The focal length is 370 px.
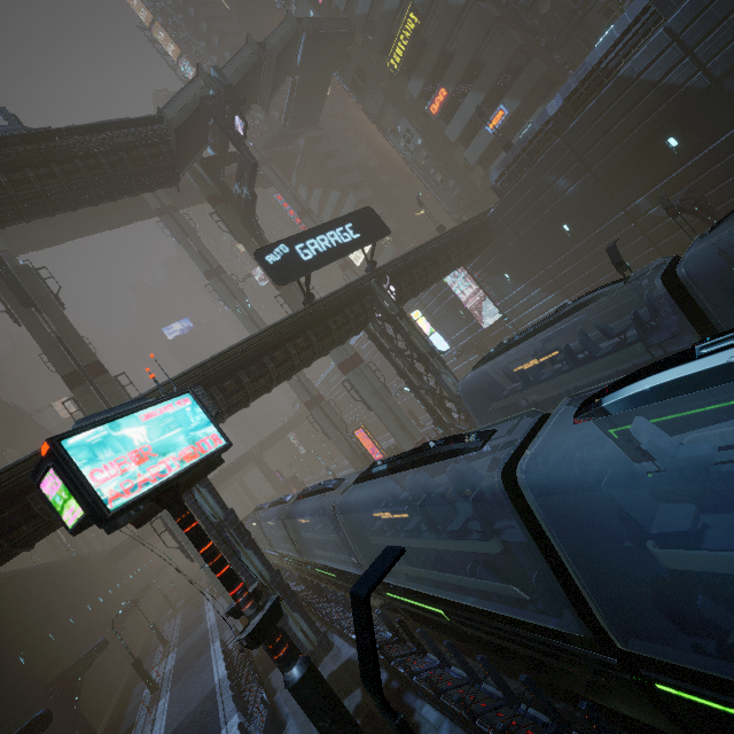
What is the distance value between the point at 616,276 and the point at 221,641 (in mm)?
32902

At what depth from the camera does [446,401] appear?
43.2 meters

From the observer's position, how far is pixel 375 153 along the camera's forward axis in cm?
5803

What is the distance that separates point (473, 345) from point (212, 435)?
29.7 meters

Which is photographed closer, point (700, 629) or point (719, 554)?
point (719, 554)

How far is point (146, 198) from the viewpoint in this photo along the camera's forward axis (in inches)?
1601

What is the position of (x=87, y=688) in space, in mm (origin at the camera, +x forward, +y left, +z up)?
(28344, 21568, -24845)

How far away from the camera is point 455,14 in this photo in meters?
31.3

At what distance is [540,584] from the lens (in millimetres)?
6832

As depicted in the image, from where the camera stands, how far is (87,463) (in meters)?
5.59

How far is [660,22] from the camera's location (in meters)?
18.0

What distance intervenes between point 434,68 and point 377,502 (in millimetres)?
40195

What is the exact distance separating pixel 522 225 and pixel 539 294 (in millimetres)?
5421

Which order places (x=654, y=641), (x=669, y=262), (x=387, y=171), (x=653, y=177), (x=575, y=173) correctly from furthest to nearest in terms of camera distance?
(x=387, y=171) > (x=575, y=173) > (x=653, y=177) > (x=669, y=262) > (x=654, y=641)

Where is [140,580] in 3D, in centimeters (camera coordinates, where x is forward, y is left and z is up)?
(6844, 4224, -3989)

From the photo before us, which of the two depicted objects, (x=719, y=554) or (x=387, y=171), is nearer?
(x=719, y=554)

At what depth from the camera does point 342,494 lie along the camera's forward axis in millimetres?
12977

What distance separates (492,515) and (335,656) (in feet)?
35.8

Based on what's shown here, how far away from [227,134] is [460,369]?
29.0 metres

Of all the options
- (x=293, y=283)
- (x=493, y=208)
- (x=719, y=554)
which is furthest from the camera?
(x=293, y=283)

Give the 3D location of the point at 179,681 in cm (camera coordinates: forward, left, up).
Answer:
(2309, 1180, -1981)

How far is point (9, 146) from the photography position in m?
20.3

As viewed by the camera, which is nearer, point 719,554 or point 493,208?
point 719,554
